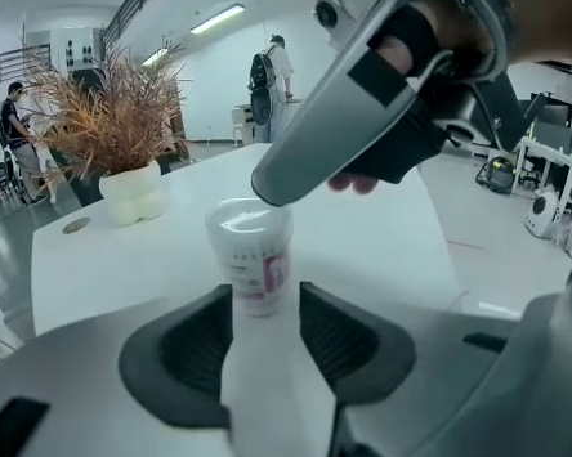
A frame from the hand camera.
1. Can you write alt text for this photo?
A wrist-level view of dark gripper jaws reaching toward a cup on a white table, with a potted plant to the left and people in the background.
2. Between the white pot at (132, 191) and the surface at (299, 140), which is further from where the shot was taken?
the white pot at (132, 191)
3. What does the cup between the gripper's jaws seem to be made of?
It seems to be made of clear plastic.
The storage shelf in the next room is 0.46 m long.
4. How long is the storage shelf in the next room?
The storage shelf is 0.46 m long.
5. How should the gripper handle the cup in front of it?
Close the jaws gently around its sides and keep it upright, so it isn't crushed or tipped over.
